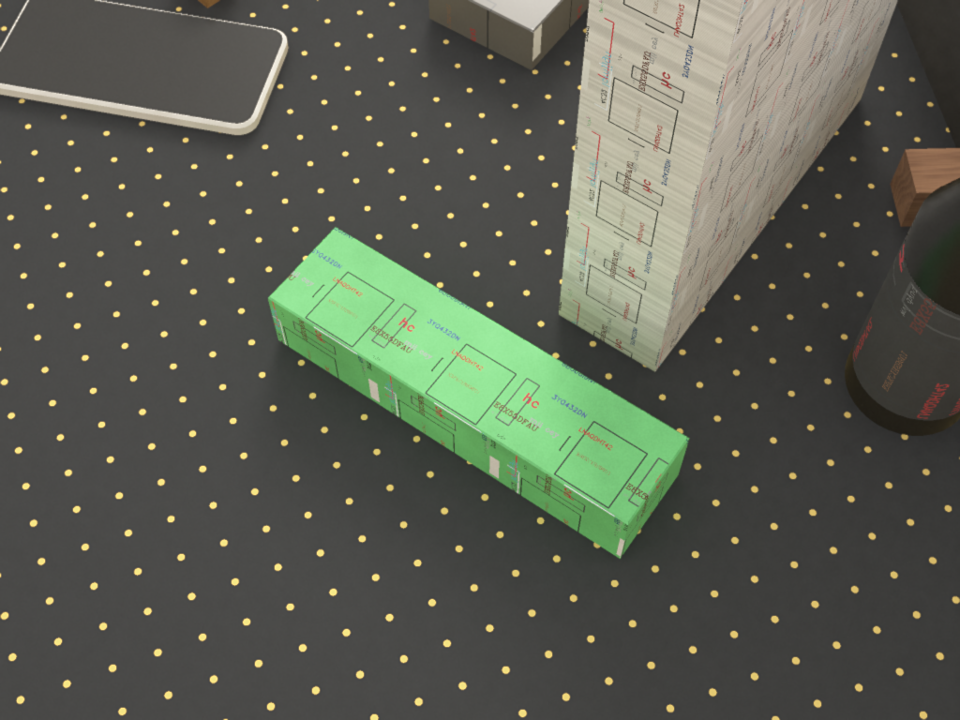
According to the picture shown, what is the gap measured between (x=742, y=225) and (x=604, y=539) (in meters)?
0.158

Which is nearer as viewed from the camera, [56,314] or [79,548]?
[79,548]

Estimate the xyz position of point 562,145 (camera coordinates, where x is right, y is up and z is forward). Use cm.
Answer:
(4.2, 11.1, 65.9)

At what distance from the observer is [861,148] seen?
0.658m

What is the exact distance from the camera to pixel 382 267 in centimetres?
57.5

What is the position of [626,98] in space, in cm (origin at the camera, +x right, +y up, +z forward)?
(5.3, 9.4, 46.1)

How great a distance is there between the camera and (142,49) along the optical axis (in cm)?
68.3

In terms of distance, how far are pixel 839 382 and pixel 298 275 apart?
252 mm

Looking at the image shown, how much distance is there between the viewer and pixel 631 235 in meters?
0.522

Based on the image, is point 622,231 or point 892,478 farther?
point 892,478

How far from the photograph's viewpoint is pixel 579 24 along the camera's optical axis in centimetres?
70.3

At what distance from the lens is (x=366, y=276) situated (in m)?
0.573

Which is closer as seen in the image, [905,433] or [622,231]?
[622,231]

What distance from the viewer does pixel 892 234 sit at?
0.630m

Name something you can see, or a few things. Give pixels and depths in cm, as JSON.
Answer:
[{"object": "cube", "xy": [922, 178], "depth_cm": 61.4}]

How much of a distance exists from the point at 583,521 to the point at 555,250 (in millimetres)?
150

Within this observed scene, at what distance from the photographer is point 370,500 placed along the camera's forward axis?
0.557 m

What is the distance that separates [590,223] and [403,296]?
0.091m
